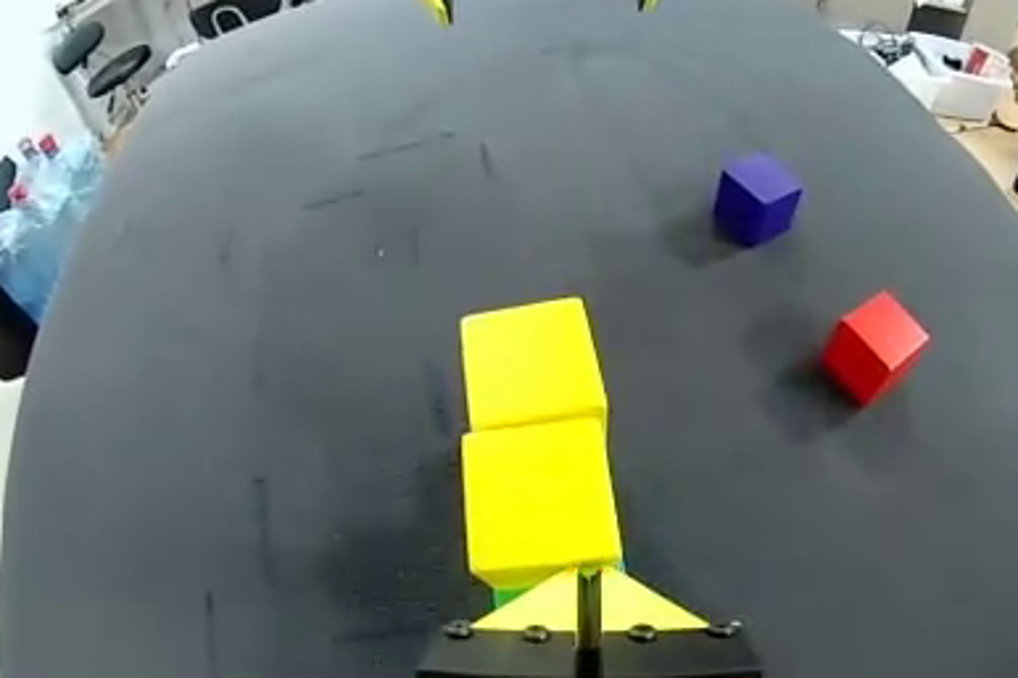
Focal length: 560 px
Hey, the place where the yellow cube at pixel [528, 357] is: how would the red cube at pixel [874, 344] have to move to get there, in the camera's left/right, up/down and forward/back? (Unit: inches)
5.0 to the left, 0.2 down and 2.8 back
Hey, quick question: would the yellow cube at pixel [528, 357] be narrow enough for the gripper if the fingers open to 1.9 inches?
Yes
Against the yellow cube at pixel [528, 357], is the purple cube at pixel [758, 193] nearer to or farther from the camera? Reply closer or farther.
farther
